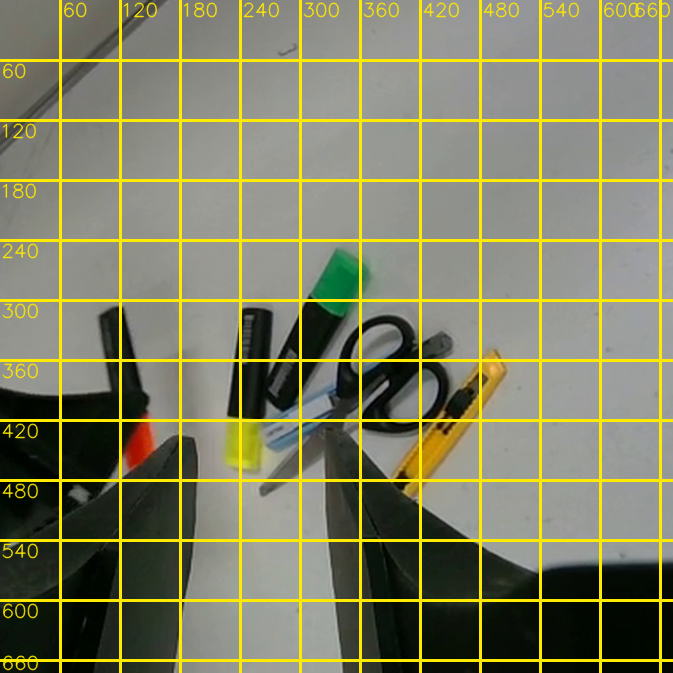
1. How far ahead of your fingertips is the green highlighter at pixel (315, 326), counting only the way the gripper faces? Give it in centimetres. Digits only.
19.4
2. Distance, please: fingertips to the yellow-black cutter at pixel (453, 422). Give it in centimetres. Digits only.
22.2
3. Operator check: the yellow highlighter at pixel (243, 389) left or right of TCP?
left
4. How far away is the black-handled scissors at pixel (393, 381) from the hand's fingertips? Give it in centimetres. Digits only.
22.8
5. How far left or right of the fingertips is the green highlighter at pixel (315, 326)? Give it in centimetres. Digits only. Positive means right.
+2.5
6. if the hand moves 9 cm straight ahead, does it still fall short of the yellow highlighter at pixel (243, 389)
Yes.
